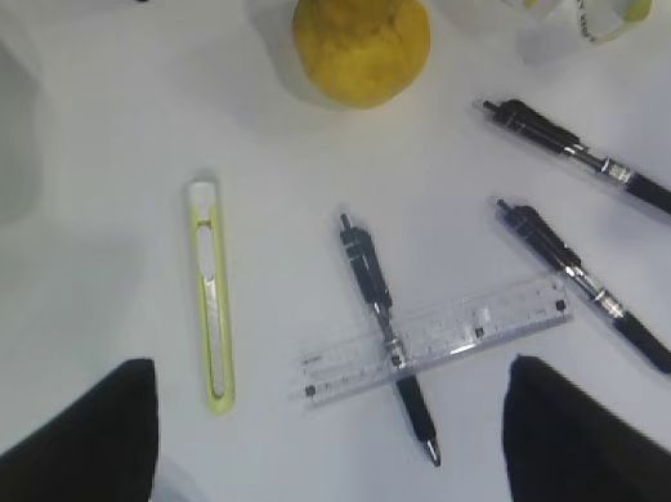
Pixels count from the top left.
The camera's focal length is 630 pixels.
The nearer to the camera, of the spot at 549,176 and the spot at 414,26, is the spot at 414,26.
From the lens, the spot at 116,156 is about 359 millimeters away.
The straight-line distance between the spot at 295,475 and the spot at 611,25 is 307 millimeters.
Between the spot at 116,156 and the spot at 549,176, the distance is 248 millimeters.
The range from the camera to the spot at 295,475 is 359 millimeters.
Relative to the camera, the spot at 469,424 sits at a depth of 363 millimeters.
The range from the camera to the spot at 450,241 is 365 millimeters.
